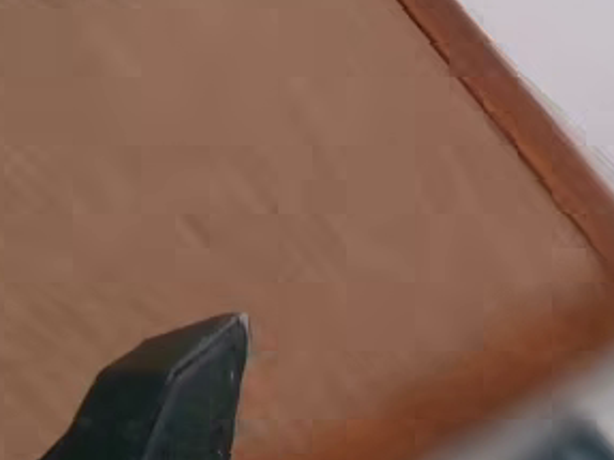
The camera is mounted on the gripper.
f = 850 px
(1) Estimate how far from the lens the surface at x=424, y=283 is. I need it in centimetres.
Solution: 20.6 centimetres from the camera.
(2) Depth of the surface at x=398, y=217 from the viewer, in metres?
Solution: Somewhere near 0.216 metres.
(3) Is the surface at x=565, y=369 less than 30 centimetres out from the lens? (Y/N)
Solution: Y.
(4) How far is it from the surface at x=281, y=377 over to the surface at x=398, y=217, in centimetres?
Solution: That's roughly 5.6 centimetres.
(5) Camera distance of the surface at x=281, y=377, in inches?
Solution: It's roughly 7.3 inches from the lens.
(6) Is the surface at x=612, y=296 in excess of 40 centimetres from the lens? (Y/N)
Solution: N.
